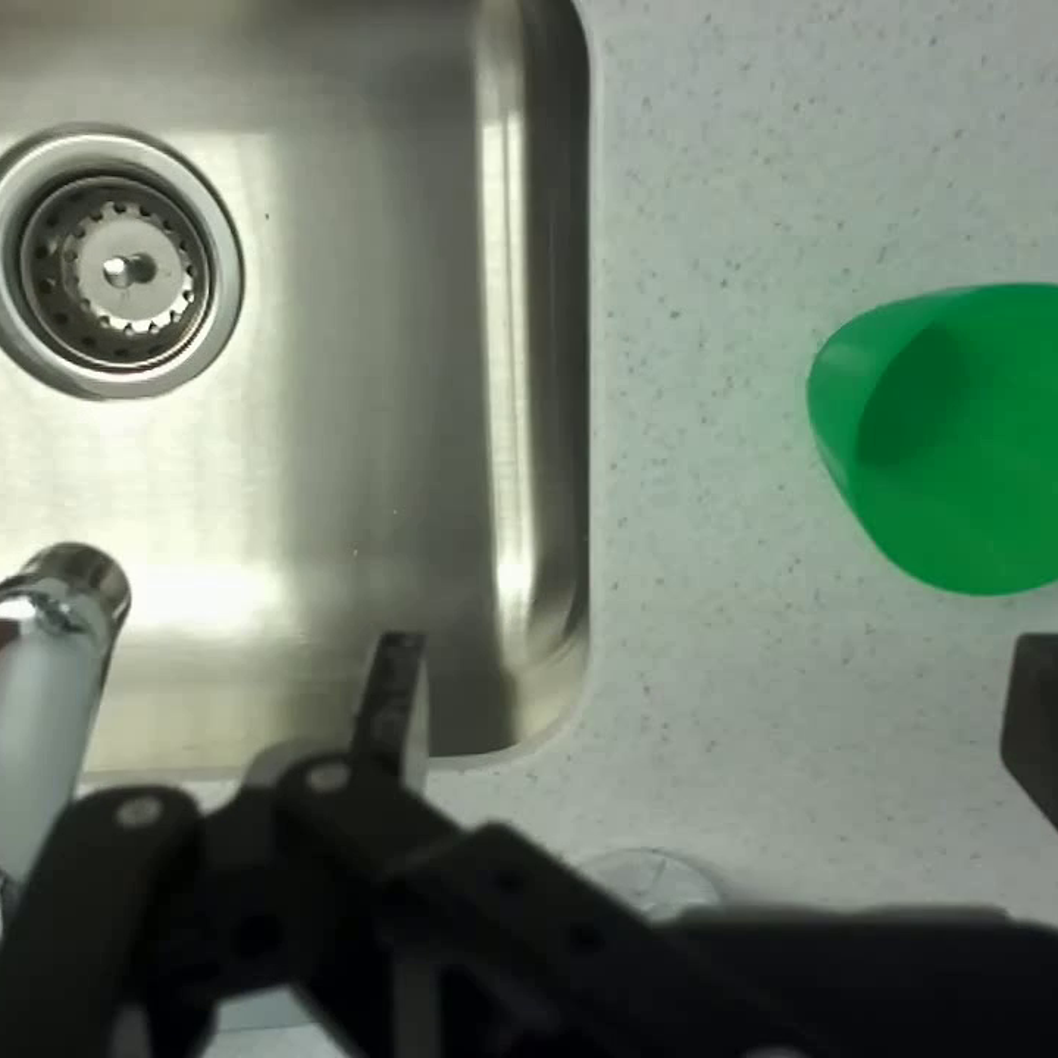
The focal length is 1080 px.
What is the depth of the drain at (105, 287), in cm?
46.9
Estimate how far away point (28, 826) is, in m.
0.217
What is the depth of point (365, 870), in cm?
9.9
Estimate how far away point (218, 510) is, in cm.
51.0
